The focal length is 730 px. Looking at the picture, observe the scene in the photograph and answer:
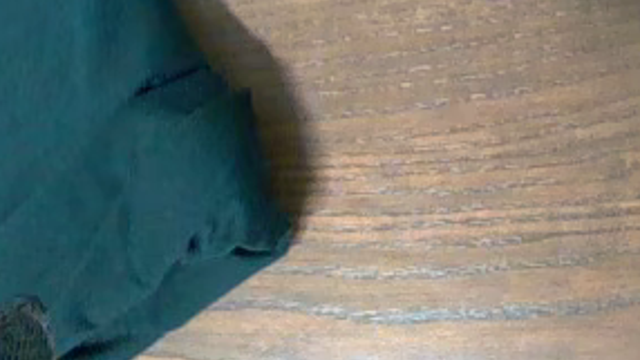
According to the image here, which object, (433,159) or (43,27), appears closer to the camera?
(433,159)

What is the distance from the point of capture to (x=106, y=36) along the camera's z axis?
1.086ft

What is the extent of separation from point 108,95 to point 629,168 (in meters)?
0.222

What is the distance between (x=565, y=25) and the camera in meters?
0.279

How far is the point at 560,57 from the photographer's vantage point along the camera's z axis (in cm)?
27.9

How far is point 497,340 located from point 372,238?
2.47 inches

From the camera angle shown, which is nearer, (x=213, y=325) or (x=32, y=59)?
(x=213, y=325)

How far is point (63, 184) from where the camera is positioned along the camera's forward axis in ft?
1.083

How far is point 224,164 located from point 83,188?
0.228 feet

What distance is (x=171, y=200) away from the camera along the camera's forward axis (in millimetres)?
305

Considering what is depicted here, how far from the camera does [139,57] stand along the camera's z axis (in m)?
0.324

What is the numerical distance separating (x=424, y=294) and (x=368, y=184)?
0.049 m

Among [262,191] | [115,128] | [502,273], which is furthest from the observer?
[115,128]

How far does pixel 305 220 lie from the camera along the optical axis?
30.8cm

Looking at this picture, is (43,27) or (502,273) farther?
(43,27)

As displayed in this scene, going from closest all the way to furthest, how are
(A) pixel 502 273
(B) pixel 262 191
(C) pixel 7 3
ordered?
(A) pixel 502 273 < (B) pixel 262 191 < (C) pixel 7 3

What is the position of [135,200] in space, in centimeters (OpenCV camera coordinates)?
(-7.4, 0.7, 31.1)

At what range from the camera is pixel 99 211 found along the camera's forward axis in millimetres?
321

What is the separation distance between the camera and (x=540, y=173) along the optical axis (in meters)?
0.278

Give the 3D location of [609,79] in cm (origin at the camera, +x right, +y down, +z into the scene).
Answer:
(11.4, -3.9, 27.2)

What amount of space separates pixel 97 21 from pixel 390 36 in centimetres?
13.2

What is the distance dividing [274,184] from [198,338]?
2.78 inches

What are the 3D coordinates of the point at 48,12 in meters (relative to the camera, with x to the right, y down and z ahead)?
(-0.126, -0.079, 0.348)
